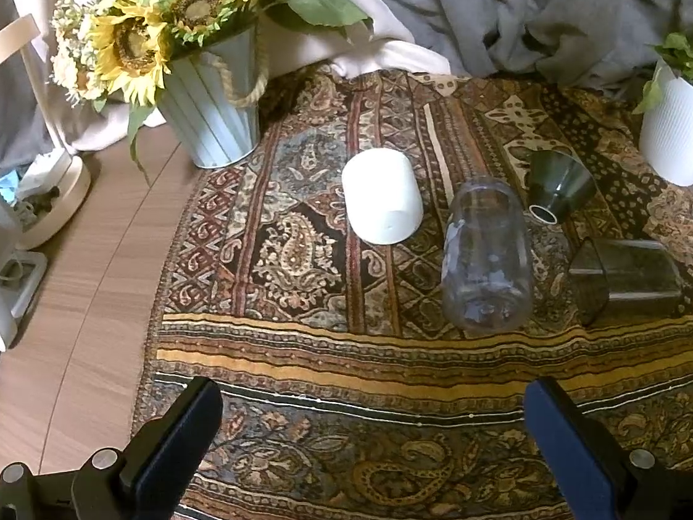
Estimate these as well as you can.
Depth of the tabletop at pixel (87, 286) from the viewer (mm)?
About 340 mm.
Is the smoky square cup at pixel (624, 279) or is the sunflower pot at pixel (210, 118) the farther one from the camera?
The sunflower pot.
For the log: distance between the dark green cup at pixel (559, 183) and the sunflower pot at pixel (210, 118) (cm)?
About 37.2 cm.
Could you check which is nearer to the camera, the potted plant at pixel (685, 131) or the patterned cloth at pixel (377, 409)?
The patterned cloth.
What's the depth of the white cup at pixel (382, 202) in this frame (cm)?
About 30.6 cm.
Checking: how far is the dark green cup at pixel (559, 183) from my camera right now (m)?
About 0.324 m.
